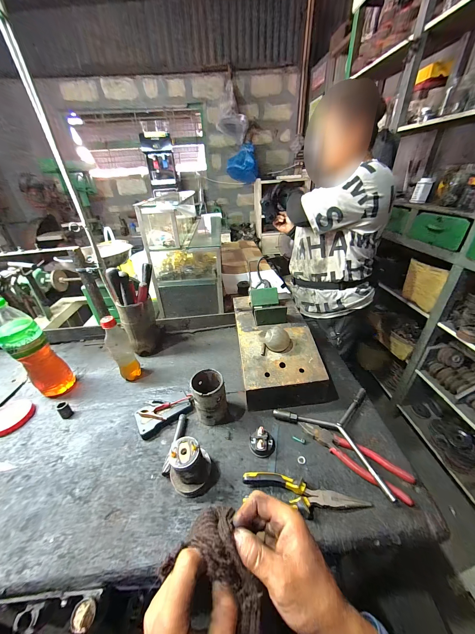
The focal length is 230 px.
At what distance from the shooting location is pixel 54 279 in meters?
1.10

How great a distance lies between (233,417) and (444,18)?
1763 millimetres

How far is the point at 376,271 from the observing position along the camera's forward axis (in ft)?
4.69

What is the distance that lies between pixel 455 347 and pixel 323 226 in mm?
929

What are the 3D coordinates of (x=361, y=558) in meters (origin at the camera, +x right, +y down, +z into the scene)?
(0.263, 0.511, 0.485)

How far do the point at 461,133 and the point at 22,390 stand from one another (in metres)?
2.07

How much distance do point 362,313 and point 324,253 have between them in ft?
2.83

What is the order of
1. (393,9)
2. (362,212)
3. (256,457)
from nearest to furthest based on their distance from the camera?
(256,457) → (362,212) → (393,9)

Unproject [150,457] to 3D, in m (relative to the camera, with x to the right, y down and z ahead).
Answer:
(-0.173, 0.280, 0.456)

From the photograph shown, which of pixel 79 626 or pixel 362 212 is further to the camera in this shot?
pixel 362 212

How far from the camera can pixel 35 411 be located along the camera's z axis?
573 mm

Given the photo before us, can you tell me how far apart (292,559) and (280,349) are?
35.1 cm

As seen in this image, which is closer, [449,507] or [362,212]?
[362,212]

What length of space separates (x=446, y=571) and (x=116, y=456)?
1285 millimetres

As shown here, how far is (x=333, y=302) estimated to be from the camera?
92.3cm

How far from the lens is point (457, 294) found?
3.414 feet

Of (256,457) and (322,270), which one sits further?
(322,270)

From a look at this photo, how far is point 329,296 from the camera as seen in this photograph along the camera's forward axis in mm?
926

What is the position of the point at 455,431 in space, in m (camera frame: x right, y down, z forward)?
(1.064, 0.557, 1.118)

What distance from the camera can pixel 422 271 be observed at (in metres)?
1.10

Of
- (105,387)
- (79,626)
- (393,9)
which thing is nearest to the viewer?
(79,626)

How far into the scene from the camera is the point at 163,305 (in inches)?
32.35

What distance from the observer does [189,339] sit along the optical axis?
0.78m
